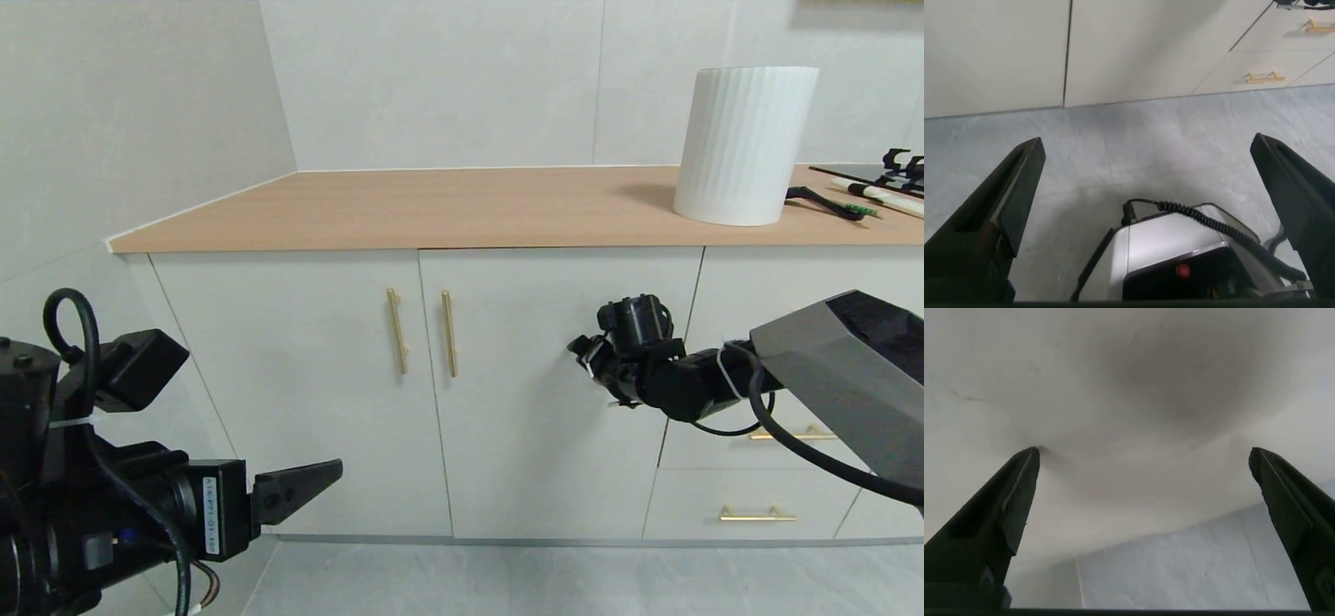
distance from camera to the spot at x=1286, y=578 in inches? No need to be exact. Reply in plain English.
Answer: The spot at x=1286, y=578 sits 22in from the camera.
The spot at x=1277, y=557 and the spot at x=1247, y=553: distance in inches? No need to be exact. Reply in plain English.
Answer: distance from the spot at x=1277, y=557 to the spot at x=1247, y=553 is roughly 2in
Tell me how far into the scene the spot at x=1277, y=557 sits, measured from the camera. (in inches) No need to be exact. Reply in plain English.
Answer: The camera is separated from the spot at x=1277, y=557 by 23in.
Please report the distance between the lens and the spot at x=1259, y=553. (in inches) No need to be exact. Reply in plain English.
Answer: The distance from the camera to the spot at x=1259, y=553 comes out to 24in.
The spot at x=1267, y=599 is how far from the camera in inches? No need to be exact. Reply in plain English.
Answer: The distance from the camera to the spot at x=1267, y=599 comes out to 23in.
